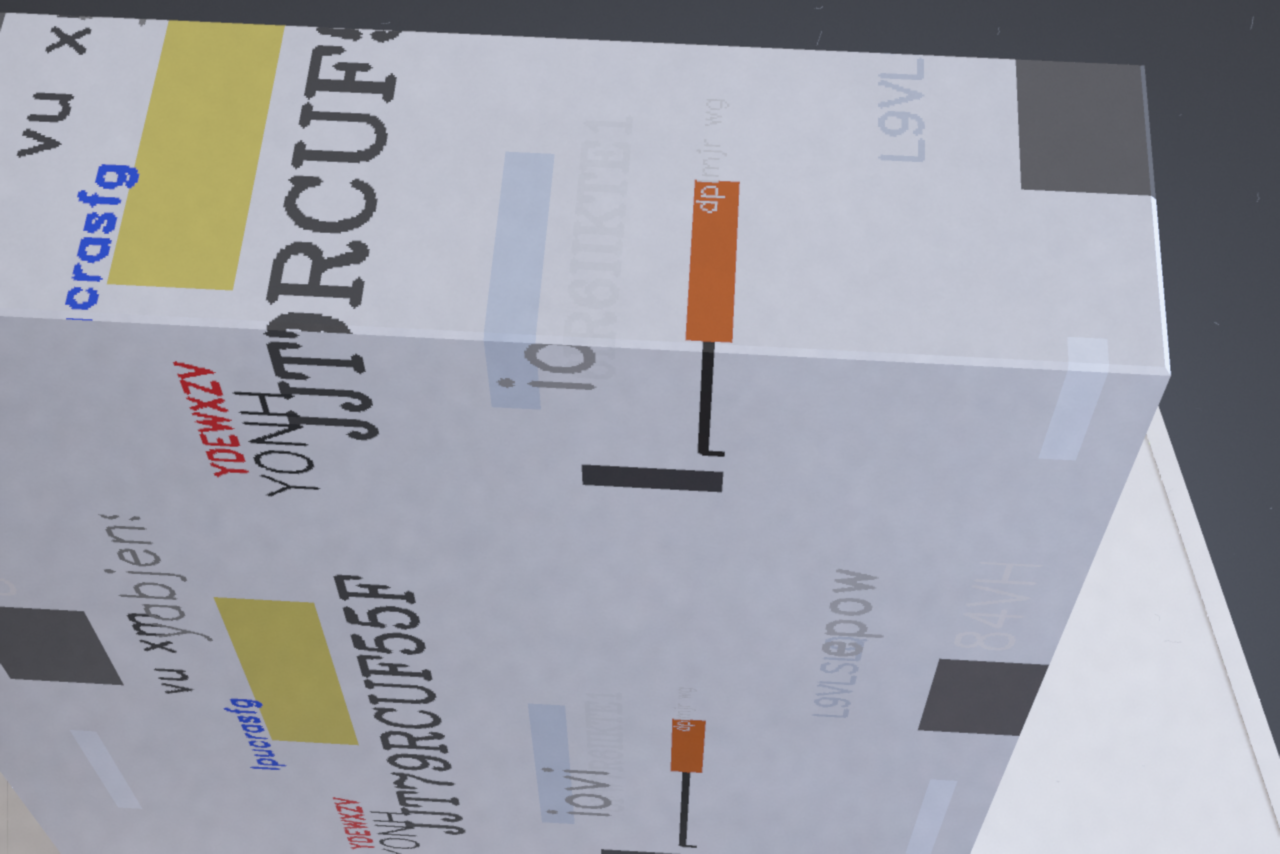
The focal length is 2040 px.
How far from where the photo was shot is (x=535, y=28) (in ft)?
3.806

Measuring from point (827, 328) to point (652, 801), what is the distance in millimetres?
170

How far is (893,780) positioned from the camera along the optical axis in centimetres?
39.3

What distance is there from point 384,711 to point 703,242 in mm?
141

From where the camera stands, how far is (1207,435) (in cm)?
102.3

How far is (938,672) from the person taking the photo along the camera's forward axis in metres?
0.349

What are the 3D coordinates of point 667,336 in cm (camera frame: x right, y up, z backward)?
(0.4, 1.2, -26.7)

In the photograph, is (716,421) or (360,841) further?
(360,841)

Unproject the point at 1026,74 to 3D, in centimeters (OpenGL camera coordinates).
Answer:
(5.5, 5.0, -29.0)

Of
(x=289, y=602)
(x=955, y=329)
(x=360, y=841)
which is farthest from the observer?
(x=360, y=841)

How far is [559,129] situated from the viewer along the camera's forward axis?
0.285 m

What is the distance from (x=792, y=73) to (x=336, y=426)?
0.082m

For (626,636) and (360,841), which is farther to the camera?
(360,841)

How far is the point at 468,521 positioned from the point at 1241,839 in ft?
1.001

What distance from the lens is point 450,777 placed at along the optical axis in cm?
40.6

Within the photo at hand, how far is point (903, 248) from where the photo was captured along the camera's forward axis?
274mm

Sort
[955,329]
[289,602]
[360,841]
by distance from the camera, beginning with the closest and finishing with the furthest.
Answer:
1. [955,329]
2. [289,602]
3. [360,841]

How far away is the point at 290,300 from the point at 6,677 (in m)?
0.142

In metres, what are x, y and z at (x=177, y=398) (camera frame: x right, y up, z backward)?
(-0.065, 0.004, -0.285)

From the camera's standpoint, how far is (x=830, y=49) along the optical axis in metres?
1.152

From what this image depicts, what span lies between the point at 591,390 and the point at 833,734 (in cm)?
12.3

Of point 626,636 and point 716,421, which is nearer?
point 716,421

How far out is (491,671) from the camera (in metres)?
0.360
